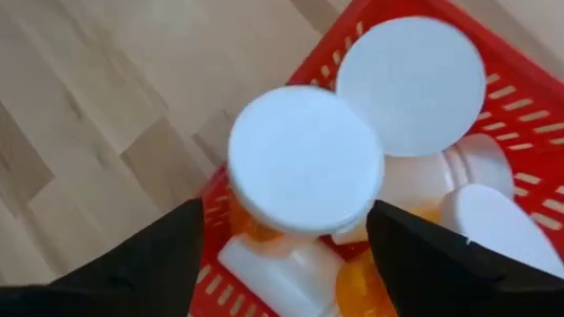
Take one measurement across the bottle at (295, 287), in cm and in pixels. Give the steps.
Physical size ≈ 3.6 cm
Opposite edges: (275, 311), (330, 249)
Size in the image = sqrt((330 - 275)^2 + (311 - 249)^2) = 83 px
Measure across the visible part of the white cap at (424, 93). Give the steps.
Physical size ≈ 4.3 cm
Opposite edges: (372, 27), (459, 136)
Size in the image = sqrt((459 - 372)^2 + (136 - 27)^2) = 139 px
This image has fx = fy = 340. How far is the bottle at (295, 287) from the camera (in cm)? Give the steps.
Distance from the camera = focal length * physical size / size in the image = 340 * 3.6 / 83 = 14.7 cm
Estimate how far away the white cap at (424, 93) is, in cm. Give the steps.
Distance from the camera = focal length * physical size / size in the image = 340 * 4.3 / 139 = 10.5 cm
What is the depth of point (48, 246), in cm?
22.0
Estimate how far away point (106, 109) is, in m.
0.20
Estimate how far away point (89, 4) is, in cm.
20.4
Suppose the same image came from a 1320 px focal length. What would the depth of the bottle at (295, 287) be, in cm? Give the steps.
Distance from the camera = focal length * physical size / size in the image = 1320 * 3.6 / 83 = 57.3 cm
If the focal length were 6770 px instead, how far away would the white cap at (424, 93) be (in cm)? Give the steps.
Distance from the camera = focal length * physical size / size in the image = 6770 * 4.3 / 139 = 209.4 cm
